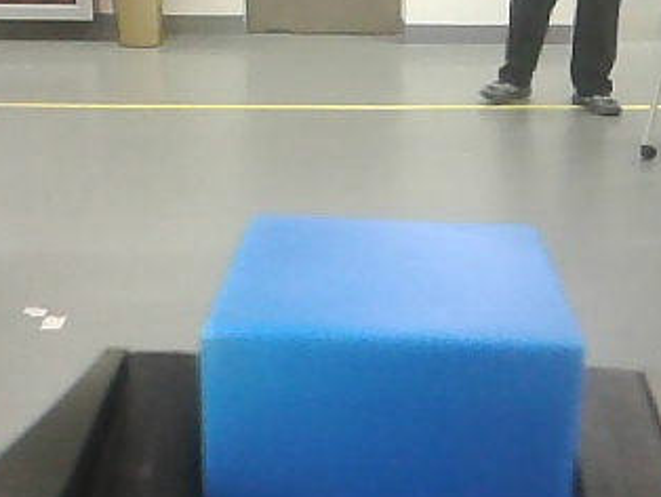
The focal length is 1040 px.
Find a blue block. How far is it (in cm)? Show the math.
Pixel: (394, 363)
Endpoints: (204, 431), (576, 444)
Size in pixels = sqrt((576 - 204)**2 + (444 - 431)**2) = 372 px
Physical size ~ 3.2 cm
Depth = focal length * physical size / size in pixels = 1040 * 3.2 / 372 = 8.9 cm
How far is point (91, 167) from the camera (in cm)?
332.2
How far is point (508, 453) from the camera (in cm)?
8.9
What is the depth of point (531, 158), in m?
3.48
